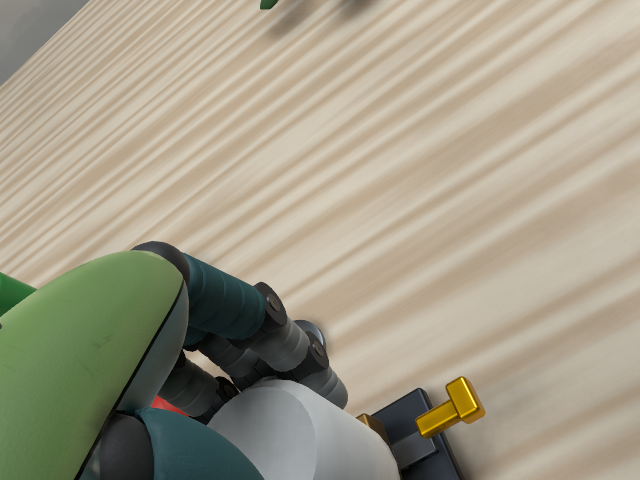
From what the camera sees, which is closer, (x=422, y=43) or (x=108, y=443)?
(x=108, y=443)

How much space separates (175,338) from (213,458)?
2.9 cm

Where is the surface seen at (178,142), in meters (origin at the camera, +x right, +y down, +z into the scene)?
(-0.198, -0.136, 0.821)

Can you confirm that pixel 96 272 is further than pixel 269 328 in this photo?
No

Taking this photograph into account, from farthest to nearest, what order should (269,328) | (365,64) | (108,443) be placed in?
(365,64)
(269,328)
(108,443)

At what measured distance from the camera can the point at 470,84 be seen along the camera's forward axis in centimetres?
55.5

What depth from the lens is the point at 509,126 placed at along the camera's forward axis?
19.87 inches

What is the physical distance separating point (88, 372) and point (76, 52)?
4.378 feet

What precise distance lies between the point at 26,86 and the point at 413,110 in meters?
1.109

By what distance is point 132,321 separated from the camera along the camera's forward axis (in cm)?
10.9

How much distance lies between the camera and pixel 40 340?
95mm

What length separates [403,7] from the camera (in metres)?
0.672

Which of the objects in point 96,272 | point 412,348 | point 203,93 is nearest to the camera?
point 96,272

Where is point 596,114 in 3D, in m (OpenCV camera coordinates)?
(0.218, -0.099, 0.462)

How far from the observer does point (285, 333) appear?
181mm

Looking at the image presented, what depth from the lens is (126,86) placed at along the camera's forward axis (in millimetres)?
1019

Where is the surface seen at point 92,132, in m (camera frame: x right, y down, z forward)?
(-0.391, -0.185, 1.008)

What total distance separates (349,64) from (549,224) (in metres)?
0.336

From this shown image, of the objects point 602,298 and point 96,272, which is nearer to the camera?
point 96,272

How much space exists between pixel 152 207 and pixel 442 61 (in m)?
0.415

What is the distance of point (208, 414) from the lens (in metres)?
0.199

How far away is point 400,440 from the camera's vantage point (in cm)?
40.6

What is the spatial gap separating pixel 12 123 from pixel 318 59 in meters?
0.872
